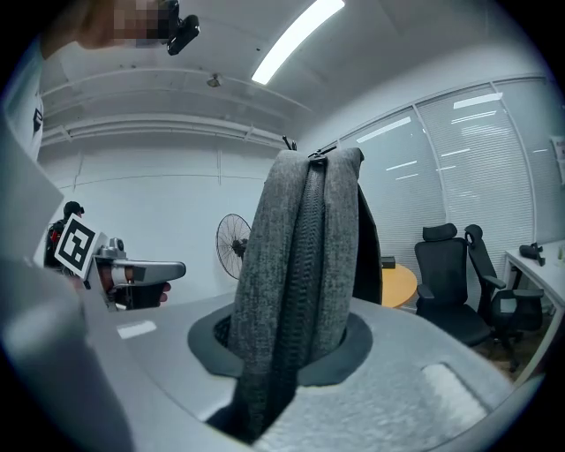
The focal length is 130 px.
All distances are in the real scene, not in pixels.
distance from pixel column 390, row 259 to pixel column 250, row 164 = 8.0ft
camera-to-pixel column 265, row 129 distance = 7.1ft
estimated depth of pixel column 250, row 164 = 7.4ft
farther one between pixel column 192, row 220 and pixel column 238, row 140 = pixel column 238, row 140
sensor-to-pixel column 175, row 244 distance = 4.9ft
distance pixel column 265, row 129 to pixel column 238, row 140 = 1.8ft
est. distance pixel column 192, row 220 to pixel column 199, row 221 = 0.3ft
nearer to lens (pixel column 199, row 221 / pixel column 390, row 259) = pixel column 390, row 259
